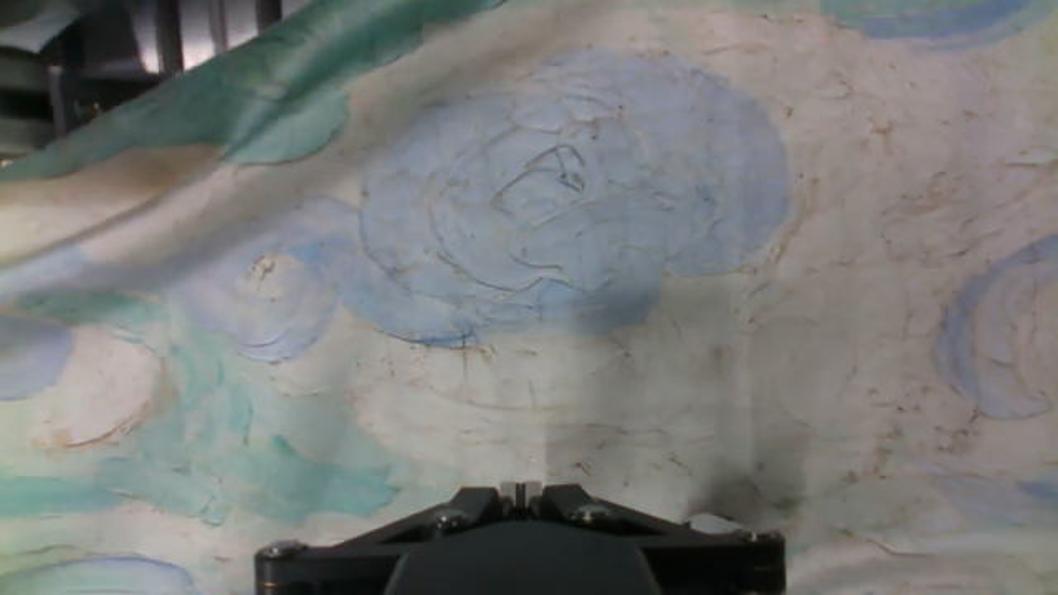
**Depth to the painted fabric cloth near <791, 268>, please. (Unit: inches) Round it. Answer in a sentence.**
The distance between the lens and the painted fabric cloth near <791, 268> is 10 inches.

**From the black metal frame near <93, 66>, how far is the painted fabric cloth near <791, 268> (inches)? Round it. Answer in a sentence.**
The vector from the black metal frame near <93, 66> to the painted fabric cloth near <791, 268> has a length of 10 inches.

